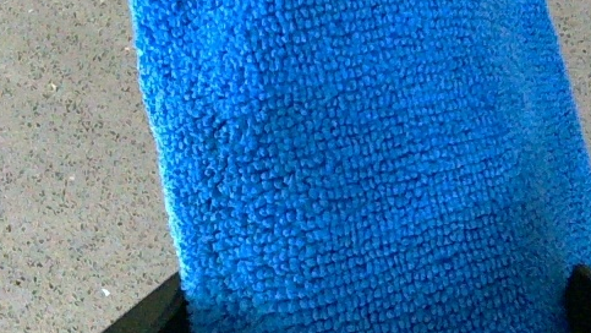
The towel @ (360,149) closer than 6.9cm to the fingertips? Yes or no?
Yes.
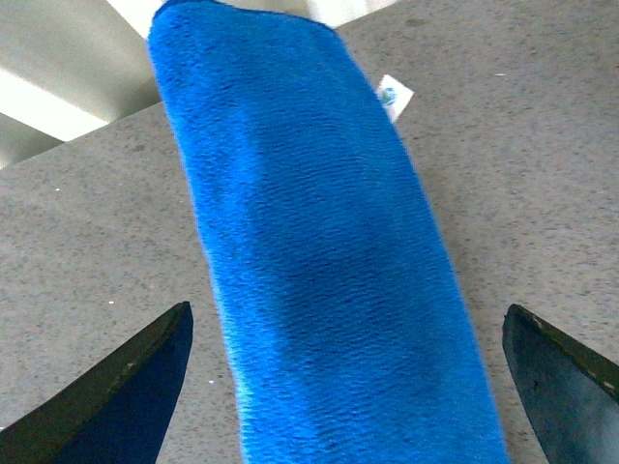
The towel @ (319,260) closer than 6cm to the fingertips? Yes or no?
Yes.
